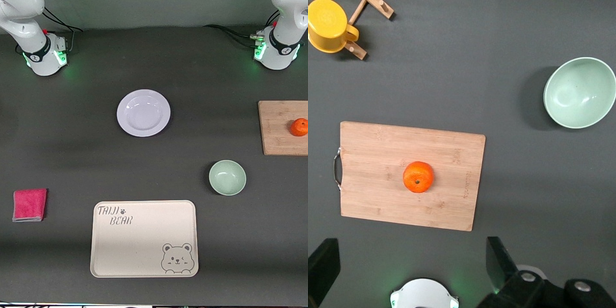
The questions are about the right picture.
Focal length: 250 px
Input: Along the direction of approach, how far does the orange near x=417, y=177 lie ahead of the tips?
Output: 0.374 m
